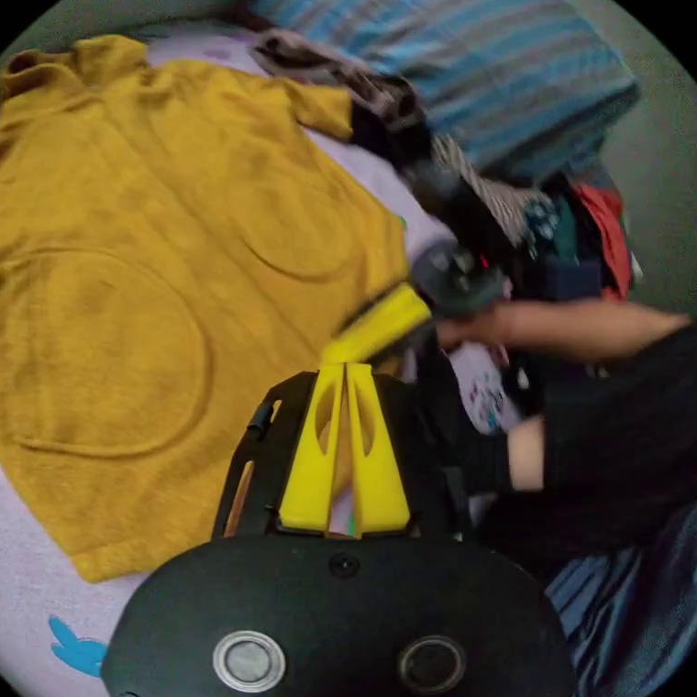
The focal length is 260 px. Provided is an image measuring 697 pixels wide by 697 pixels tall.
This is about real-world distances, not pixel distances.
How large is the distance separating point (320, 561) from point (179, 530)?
0.723 feet

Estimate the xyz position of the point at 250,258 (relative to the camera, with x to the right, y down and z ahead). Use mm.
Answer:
(-115, -109, 285)

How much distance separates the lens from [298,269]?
321 millimetres

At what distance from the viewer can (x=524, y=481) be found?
0.944 feet

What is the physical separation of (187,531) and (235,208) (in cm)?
36.6

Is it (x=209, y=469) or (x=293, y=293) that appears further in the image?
(x=293, y=293)

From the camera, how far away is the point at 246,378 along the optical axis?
9.83 inches

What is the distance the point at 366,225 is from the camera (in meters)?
0.413

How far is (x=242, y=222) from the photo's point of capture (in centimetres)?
28.9

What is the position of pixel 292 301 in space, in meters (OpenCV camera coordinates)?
(-0.068, -0.058, 0.305)

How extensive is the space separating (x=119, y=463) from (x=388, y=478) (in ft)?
0.796

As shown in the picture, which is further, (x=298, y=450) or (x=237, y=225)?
(x=237, y=225)

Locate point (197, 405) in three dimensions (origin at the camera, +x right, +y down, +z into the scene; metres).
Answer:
(-0.143, 0.052, 0.214)

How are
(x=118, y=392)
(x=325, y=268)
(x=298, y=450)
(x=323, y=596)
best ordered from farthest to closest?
(x=325, y=268), (x=118, y=392), (x=298, y=450), (x=323, y=596)

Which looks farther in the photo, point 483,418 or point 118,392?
point 483,418

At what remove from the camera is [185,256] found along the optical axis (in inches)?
9.22

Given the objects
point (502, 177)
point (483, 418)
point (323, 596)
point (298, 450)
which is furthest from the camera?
point (502, 177)

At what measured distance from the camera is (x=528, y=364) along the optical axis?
1.927ft

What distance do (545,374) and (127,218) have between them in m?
0.865

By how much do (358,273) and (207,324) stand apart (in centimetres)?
23.1

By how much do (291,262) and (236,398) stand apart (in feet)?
0.597

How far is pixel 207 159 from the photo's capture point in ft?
0.879

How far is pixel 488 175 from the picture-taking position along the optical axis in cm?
92.1
